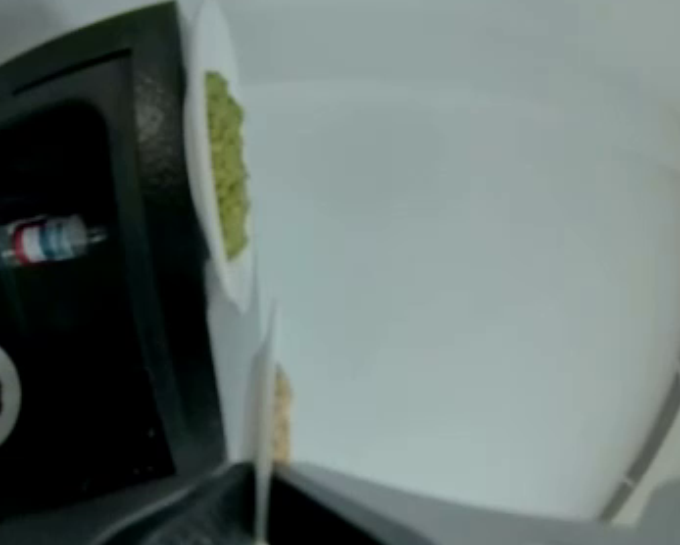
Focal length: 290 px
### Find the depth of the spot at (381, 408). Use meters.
0.600

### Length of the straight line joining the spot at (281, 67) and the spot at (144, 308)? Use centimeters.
48.1

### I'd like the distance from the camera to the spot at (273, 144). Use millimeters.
458

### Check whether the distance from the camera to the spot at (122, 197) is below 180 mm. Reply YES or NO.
YES

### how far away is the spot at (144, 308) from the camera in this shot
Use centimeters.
10.3

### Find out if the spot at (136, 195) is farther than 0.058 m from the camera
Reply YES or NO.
YES

